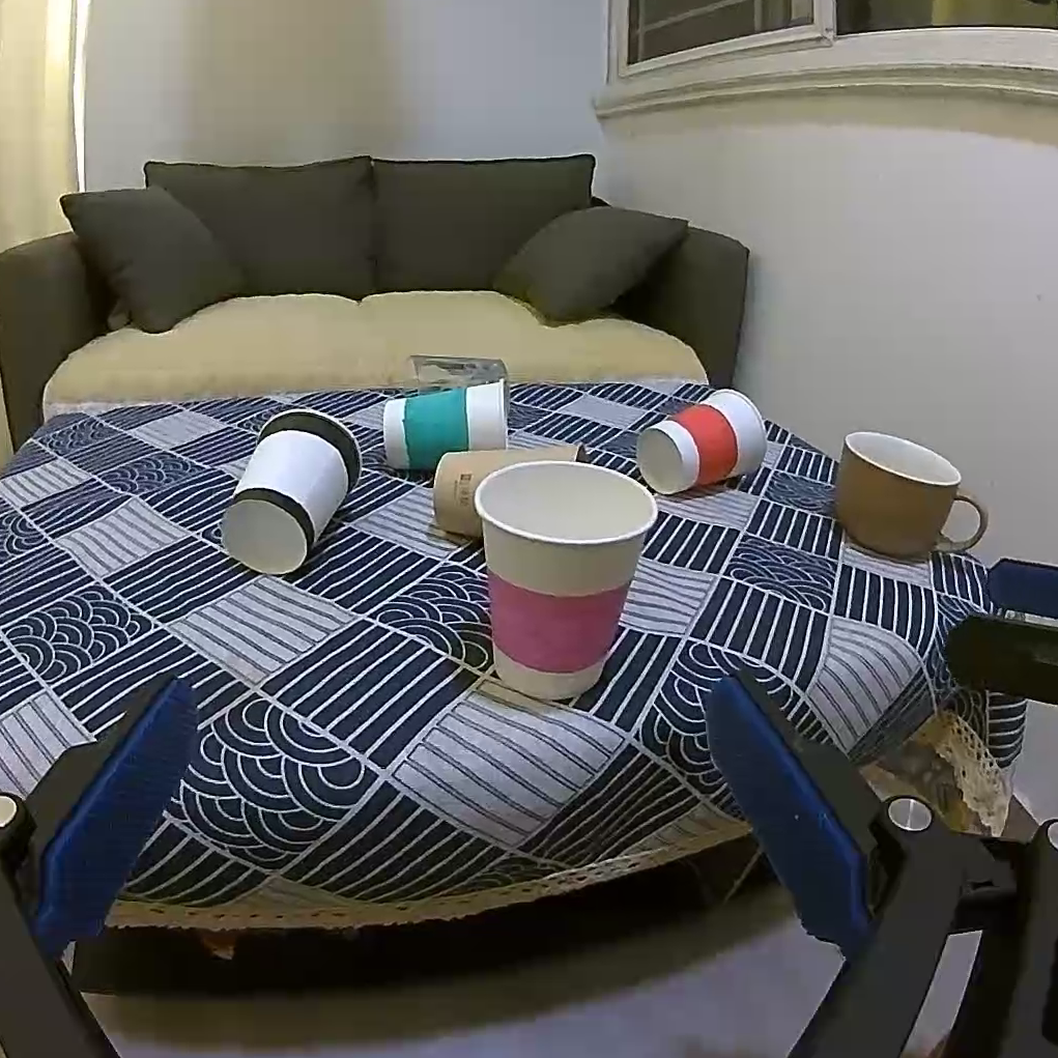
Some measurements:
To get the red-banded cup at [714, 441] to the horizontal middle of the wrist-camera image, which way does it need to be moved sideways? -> Left
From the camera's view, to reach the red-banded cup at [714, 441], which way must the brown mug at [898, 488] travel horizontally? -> Left
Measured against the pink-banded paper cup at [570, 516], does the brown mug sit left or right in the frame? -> Right
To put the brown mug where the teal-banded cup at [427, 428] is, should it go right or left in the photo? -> Left
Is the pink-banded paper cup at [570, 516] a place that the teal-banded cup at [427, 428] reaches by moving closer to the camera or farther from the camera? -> Closer
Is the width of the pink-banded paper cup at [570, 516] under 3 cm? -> No
